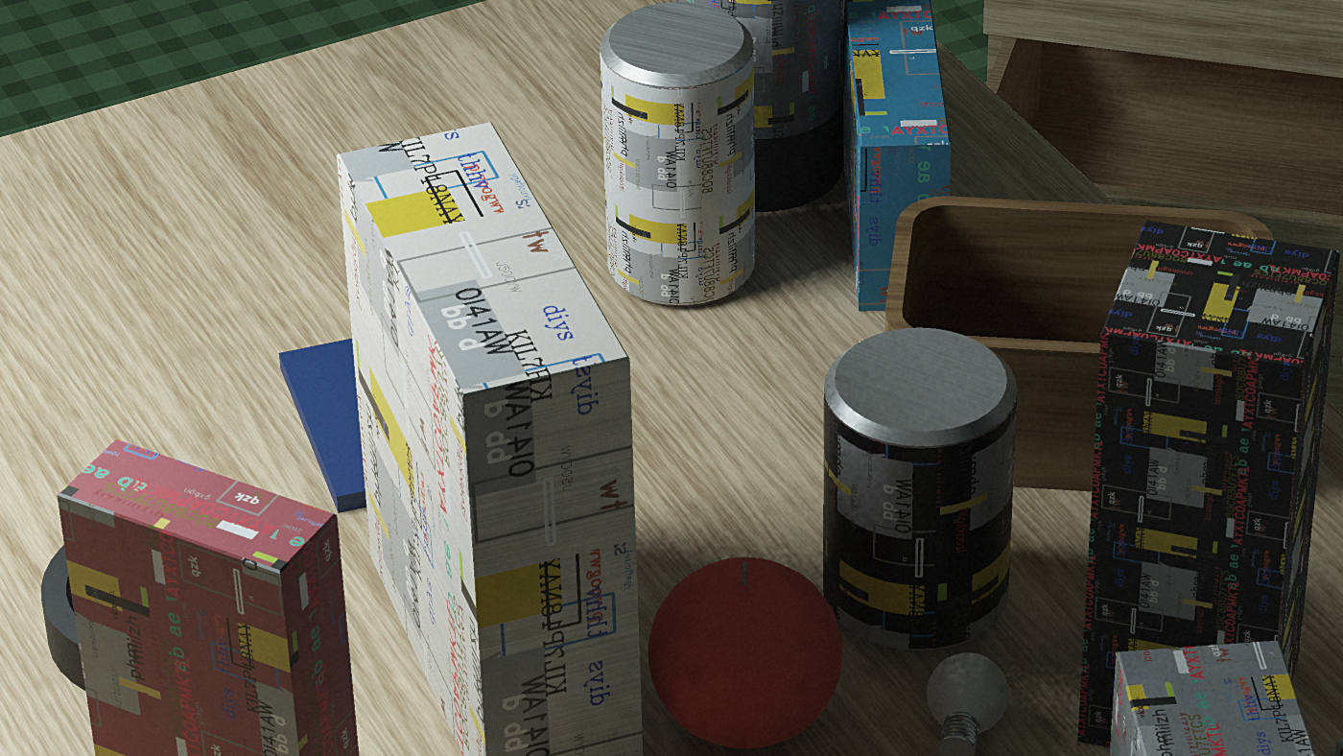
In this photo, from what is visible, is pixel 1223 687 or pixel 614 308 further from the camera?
pixel 614 308

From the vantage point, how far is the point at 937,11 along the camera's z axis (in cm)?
307.0

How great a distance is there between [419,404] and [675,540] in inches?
8.03

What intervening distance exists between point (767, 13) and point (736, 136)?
0.070 metres

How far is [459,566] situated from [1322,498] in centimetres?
39.4

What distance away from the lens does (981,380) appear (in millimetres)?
1492

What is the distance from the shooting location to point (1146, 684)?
4.476 ft

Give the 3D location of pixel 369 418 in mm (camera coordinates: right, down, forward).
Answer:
(-118, 16, 1521)

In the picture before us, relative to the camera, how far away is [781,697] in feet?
4.766

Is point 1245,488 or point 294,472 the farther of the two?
point 294,472

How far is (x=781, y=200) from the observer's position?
1776 millimetres

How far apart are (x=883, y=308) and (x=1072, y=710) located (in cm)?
27.0

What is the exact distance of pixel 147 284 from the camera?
1.743 meters

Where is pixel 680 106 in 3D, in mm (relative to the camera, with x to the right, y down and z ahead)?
(4, -115, 1653)

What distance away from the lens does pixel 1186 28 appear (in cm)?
238.8

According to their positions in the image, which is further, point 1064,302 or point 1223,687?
point 1064,302

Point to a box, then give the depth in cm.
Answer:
(1204, 450), 138.9 cm

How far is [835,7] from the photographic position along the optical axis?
1736mm
